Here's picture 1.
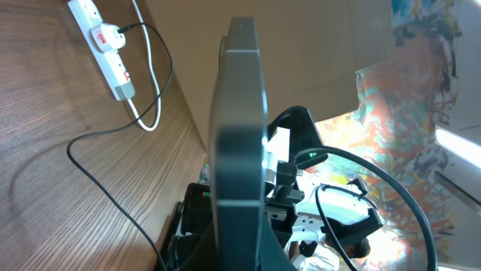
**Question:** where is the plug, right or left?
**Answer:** left

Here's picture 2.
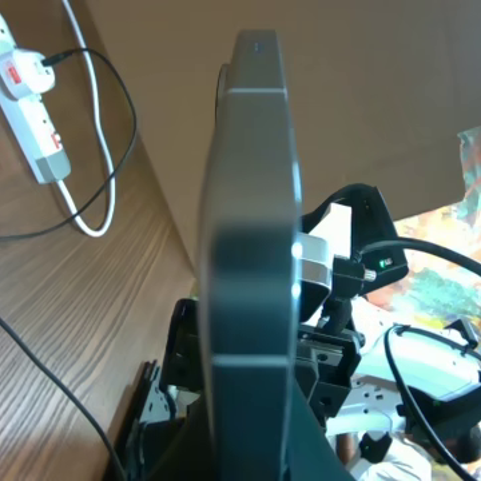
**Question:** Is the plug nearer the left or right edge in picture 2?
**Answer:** left

